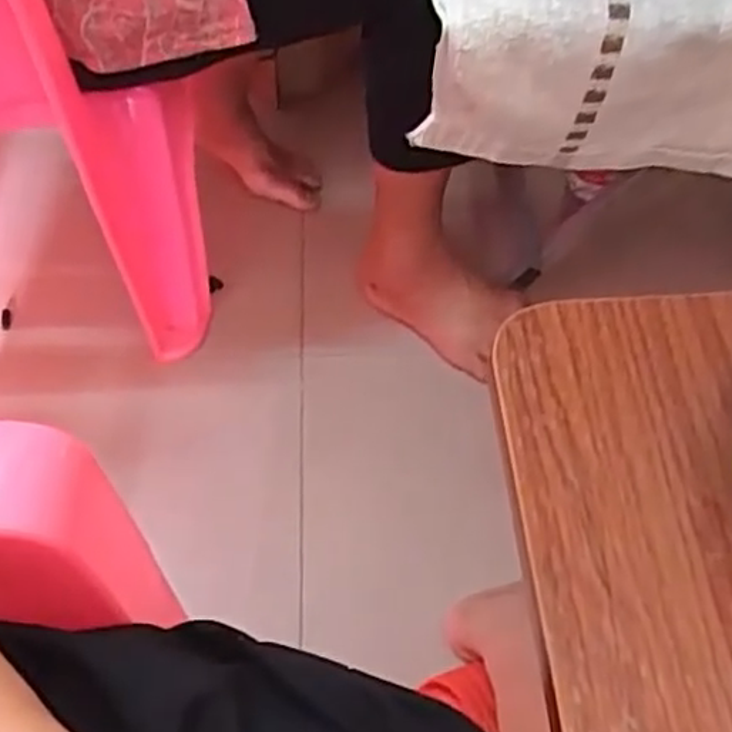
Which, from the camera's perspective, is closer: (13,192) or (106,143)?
(106,143)

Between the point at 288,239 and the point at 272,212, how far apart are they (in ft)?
0.120

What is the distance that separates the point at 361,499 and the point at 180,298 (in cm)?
27.8

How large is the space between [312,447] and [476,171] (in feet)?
1.297

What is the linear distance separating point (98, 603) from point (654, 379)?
0.241 metres

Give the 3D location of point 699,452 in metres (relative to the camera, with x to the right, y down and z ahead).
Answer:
(0.115, 0.030, 0.321)

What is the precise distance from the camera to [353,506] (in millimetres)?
856

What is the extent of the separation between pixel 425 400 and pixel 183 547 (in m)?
0.272

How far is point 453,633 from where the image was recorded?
2.536ft

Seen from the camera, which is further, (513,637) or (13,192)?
(13,192)

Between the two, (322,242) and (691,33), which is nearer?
(691,33)

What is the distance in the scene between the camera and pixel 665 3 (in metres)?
0.494

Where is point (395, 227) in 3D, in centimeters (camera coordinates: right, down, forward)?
(2.8, -13.6, 88.5)

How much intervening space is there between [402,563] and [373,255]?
30.8 centimetres

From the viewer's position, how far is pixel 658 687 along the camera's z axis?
0.277m

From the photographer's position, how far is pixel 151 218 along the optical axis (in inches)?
33.36

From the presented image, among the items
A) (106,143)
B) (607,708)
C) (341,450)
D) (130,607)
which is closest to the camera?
(607,708)

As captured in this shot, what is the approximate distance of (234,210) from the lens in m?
1.034

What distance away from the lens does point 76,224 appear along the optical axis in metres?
0.981

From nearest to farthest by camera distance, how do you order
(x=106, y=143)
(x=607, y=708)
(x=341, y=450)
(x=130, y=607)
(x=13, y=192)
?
(x=607, y=708) → (x=130, y=607) → (x=106, y=143) → (x=341, y=450) → (x=13, y=192)

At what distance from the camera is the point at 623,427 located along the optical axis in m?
0.325

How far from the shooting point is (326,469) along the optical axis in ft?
2.846

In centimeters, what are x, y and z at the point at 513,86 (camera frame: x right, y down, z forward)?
(8.2, -15.6, 51.1)
